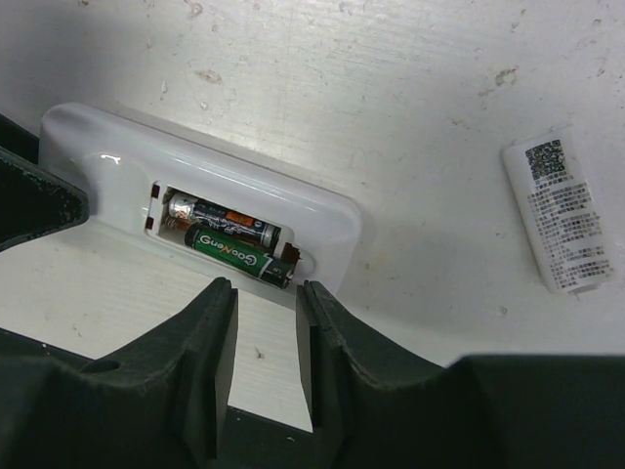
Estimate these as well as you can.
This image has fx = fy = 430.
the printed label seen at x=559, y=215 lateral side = right
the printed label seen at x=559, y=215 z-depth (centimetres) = 14.5
